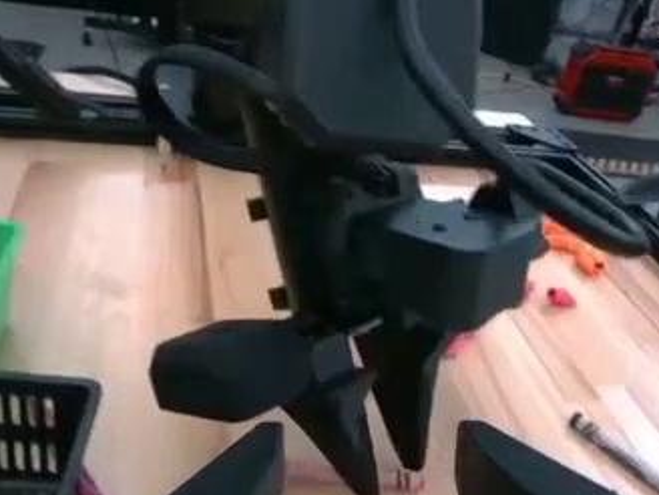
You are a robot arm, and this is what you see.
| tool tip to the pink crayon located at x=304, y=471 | 8.5 inches |
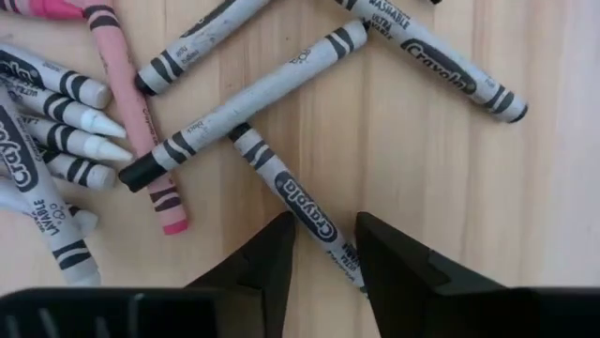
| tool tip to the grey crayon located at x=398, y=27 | 2.6 inches |
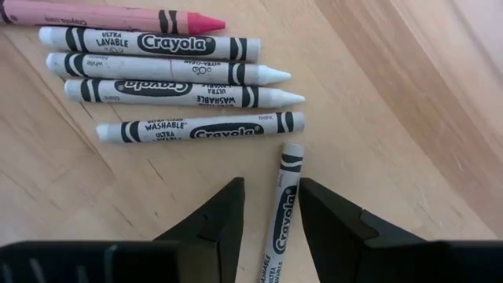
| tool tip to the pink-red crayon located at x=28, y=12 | 4.5 inches |
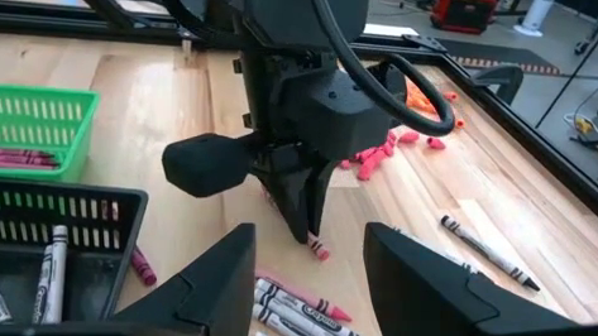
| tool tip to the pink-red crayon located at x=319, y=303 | 7.4 inches |
